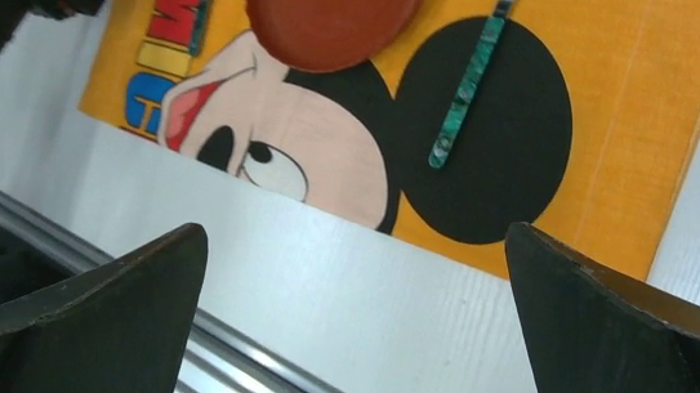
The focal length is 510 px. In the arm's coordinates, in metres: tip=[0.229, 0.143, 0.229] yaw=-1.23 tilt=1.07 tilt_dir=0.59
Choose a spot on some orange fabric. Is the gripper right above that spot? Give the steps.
Orange fabric: pixel (638, 7)
Spot straight below the gripper: (492, 238)
Gap right in the picture ~ 0.102 m
Gap up in the picture ~ 0.149 m
Picture right, in the arm's axes = (cos(yaw), sin(yaw)) = (cos(-1.23), sin(-1.23)) = (0.334, -0.942)
Picture up, in the arm's axes = (-sin(yaw), cos(yaw)) = (0.942, 0.334)
Move = gap right * picture right + gap up * picture up = 0.102 * (0.334, -0.942) + 0.149 * (0.942, 0.334) = (0.174, -0.046) m
Goal = tip + move = (0.229, 0.143) + (0.174, -0.046) = (0.403, 0.097) m
Length of the move = sqrt(0.174**2 + (-0.046)**2) = 0.180 m
Lined up (within 0.02 m)? 0.180 >= 0.02, so no
